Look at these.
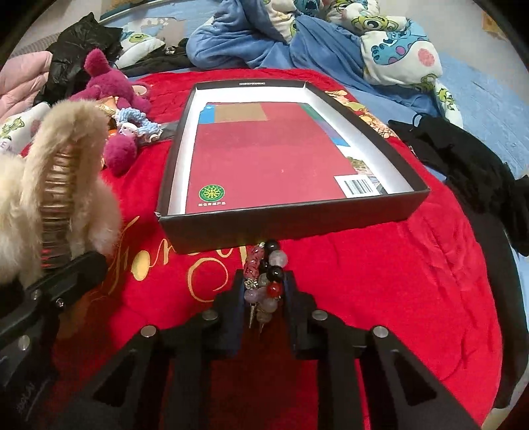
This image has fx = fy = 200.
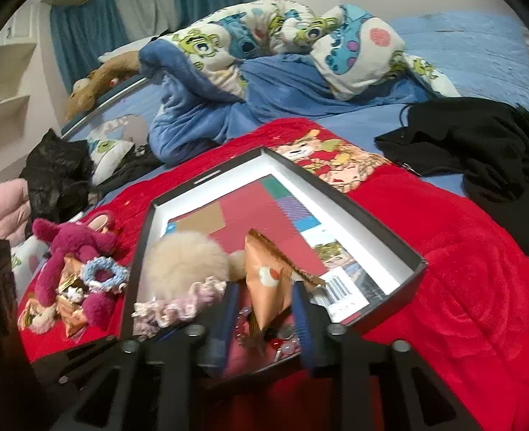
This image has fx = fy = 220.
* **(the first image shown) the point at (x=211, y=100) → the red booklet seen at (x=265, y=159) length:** 19.2cm.
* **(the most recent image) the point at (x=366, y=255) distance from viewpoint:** 15.1cm.
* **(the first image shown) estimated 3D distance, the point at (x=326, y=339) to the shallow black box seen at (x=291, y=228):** 7.6cm.
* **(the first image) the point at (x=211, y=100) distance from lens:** 28.3cm.
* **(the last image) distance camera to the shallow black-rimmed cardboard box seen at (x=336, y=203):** 18.9cm.
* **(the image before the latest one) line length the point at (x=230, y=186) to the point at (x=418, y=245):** 17.4cm.
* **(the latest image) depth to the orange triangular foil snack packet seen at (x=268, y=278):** 11.5cm.
